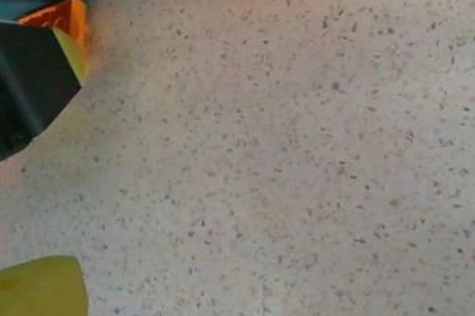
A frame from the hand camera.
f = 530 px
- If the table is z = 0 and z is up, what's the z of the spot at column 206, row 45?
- Approximately 0.0 inches
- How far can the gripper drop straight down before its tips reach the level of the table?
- Approximately 4.9 inches
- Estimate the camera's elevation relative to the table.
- Approximately 8.2 inches
